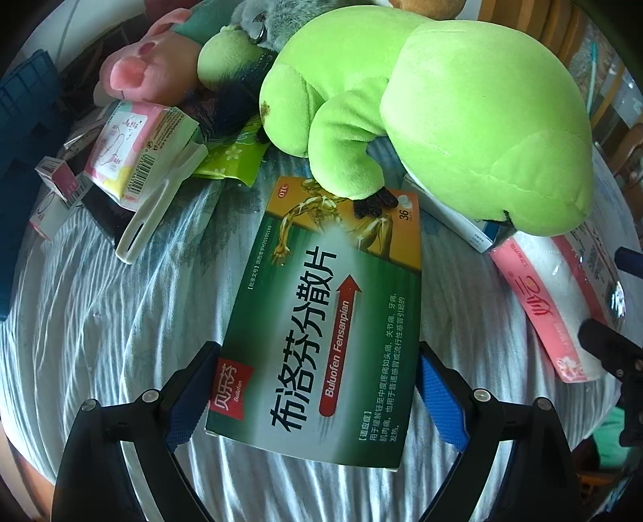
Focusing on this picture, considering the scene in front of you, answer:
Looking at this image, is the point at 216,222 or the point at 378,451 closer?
the point at 378,451

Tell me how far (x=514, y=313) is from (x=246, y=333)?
15.8cm

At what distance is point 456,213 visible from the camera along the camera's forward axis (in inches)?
5.01

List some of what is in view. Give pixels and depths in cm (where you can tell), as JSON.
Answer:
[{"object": "green medicine box", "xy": [321, 325], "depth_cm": 10.1}, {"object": "pink pig toy", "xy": [136, 76]}, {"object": "green plush toy", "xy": [434, 100]}, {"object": "pink-and-yellow packet", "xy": [128, 148], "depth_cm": 10.6}]

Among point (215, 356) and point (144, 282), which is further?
point (144, 282)

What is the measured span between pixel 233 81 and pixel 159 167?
0.304 feet

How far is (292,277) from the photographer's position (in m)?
0.110

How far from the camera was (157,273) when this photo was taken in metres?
0.132

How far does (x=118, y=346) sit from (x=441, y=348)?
210 mm

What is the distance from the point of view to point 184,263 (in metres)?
0.133

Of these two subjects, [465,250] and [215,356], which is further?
[465,250]

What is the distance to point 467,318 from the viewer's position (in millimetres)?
124

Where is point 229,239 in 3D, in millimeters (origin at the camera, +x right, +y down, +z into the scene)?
(-55, -22, 148)

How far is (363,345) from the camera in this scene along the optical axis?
3.83 inches

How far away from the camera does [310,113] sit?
0.113 metres

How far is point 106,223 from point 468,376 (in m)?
0.266

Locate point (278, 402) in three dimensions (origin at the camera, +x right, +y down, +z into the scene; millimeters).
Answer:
(-15, 50, 87)

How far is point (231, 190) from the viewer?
161 mm
